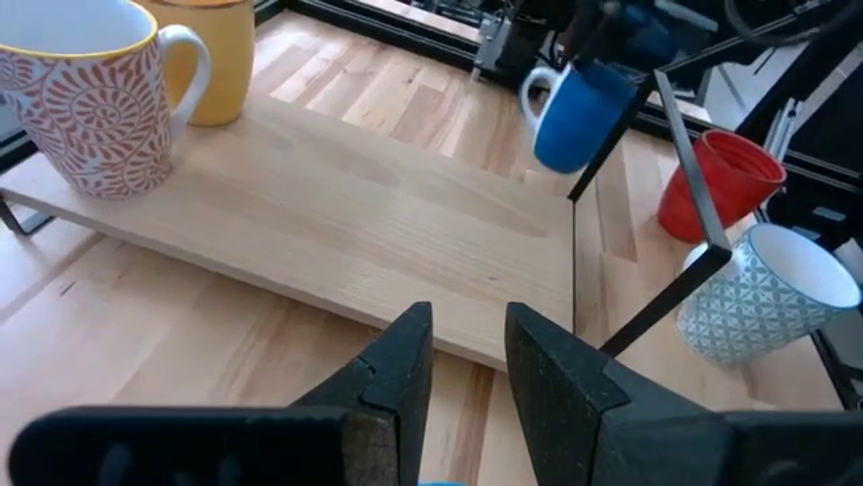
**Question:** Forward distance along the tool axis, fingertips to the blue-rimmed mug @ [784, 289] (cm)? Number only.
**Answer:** 18.8

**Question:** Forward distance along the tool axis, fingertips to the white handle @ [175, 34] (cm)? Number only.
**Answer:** 20.3

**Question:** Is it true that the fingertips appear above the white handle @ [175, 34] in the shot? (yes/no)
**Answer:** No.

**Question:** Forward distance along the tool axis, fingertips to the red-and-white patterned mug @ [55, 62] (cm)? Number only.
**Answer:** 13.7

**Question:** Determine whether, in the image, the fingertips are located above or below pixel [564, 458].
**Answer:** Above.

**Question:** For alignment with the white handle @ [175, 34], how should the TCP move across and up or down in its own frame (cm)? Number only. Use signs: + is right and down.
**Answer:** -17.3, -8.8

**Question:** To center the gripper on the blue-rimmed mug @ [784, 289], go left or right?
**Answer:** right

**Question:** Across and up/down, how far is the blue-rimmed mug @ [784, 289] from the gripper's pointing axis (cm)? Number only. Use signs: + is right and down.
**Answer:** 24.2, 8.0

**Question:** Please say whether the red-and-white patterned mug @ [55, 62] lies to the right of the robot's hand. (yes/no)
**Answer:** No.

